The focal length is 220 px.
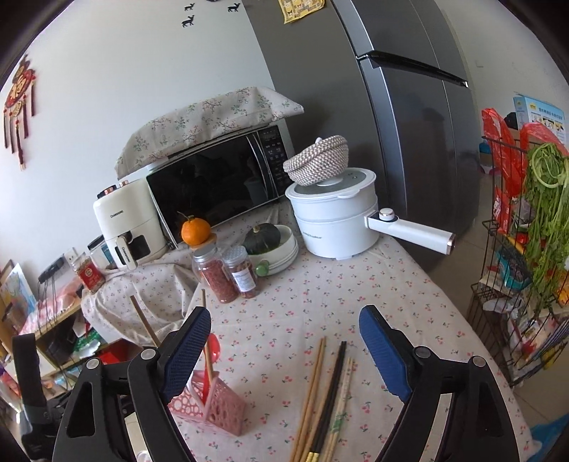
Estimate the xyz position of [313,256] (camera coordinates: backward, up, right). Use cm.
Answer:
(-58.9, -1.7, 7.3)

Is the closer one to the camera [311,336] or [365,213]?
[311,336]

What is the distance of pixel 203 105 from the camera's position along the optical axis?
1.615 ft

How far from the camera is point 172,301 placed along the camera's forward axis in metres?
0.678

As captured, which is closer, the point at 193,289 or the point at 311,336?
the point at 311,336

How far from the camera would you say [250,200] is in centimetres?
68.9

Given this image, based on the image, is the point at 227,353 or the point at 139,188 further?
the point at 139,188

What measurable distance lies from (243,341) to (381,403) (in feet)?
0.924

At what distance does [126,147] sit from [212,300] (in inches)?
19.32

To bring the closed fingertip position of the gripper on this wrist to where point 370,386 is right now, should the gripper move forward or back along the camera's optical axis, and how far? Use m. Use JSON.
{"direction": "forward", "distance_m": 0.127}

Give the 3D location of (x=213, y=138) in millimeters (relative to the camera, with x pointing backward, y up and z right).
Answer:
(-554, 326, -210)

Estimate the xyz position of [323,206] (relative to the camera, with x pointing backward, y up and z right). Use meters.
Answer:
(-0.459, 0.093, 0.080)

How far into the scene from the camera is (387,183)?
1.888ft

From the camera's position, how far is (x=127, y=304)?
1.967ft

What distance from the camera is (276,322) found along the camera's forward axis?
0.426 m

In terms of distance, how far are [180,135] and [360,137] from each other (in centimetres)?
52.6

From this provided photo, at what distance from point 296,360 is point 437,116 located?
82.9 cm

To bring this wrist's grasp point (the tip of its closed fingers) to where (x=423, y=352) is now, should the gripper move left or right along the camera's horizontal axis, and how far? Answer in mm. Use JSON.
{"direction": "right", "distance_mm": 55}

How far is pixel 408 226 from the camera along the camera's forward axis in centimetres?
39.0

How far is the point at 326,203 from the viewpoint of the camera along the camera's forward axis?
45.3cm

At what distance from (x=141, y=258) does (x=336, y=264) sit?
62.6cm

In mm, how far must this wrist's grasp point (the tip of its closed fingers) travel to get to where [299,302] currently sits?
339

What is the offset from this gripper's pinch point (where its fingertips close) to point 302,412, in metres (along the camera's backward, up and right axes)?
(-0.120, -0.194, 0.023)

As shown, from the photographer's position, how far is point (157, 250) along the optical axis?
66.7cm

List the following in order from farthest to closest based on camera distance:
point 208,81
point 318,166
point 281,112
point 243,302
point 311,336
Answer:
1. point 208,81
2. point 281,112
3. point 243,302
4. point 318,166
5. point 311,336

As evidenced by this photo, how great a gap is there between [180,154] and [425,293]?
0.707 meters

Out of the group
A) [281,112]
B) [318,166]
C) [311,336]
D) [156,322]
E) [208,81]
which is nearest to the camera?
[311,336]
